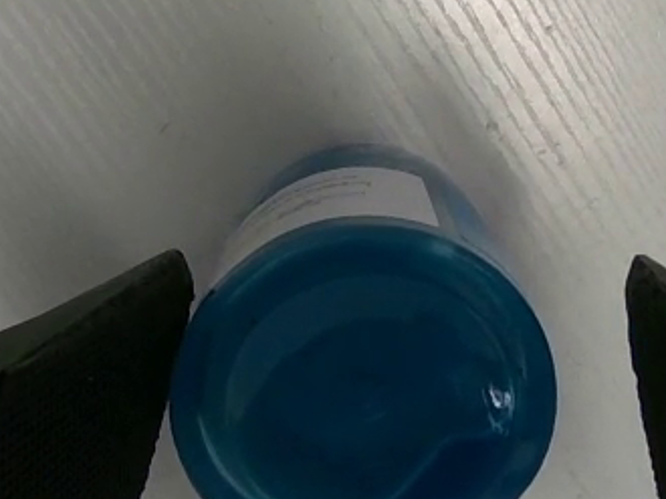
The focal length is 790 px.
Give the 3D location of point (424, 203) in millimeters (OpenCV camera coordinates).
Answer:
(17, -9, 144)

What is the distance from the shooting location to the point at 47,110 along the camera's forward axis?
189 mm

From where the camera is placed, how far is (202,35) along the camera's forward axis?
18.2cm

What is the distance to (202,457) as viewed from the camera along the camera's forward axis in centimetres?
13.7

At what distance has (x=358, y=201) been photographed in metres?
0.140

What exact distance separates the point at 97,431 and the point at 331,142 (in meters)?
0.093

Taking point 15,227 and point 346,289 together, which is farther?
point 15,227

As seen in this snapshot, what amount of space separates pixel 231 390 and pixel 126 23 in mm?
94

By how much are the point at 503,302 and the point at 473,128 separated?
0.072m

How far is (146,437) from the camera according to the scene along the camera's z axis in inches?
5.38

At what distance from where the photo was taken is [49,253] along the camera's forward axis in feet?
0.654

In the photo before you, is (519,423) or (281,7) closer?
(519,423)

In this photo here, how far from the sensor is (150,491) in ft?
0.719

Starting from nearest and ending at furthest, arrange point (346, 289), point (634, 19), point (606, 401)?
1. point (346, 289)
2. point (634, 19)
3. point (606, 401)

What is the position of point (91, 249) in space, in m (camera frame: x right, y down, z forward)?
(-0.057, 0.000, 0.199)

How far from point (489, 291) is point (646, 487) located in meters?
0.126

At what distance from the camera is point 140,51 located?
184 mm

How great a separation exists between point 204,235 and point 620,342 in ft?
0.362

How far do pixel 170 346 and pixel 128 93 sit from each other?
70 mm

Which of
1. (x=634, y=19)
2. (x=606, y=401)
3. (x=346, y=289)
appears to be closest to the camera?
(x=346, y=289)

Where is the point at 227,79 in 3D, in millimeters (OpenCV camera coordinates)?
(-24, -39, 185)

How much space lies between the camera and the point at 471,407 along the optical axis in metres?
0.131

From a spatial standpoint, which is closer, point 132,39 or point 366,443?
point 366,443
